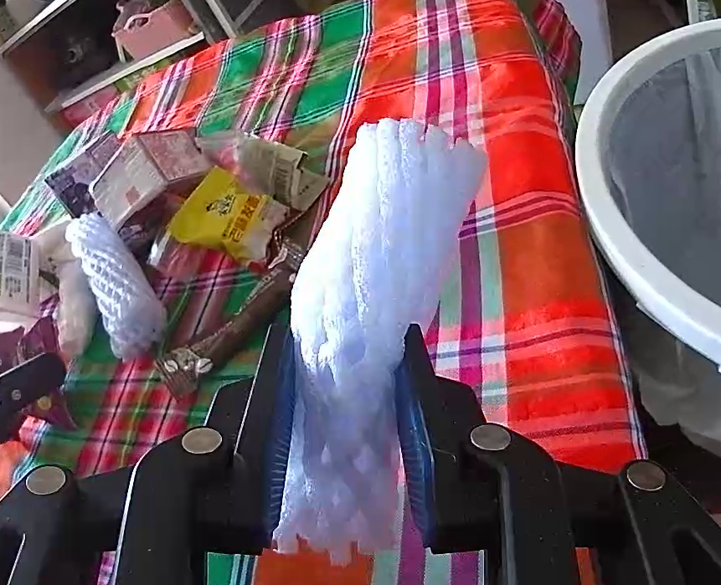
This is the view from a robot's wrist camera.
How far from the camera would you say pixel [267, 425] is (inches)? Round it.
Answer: Around 3 inches
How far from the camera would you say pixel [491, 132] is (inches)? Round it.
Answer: Around 10 inches
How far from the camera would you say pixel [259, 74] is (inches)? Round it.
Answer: Around 17 inches
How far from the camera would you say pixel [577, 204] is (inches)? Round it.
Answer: Around 8 inches
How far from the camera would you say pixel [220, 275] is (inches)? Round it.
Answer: Around 11 inches
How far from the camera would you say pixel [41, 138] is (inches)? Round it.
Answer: Around 51 inches
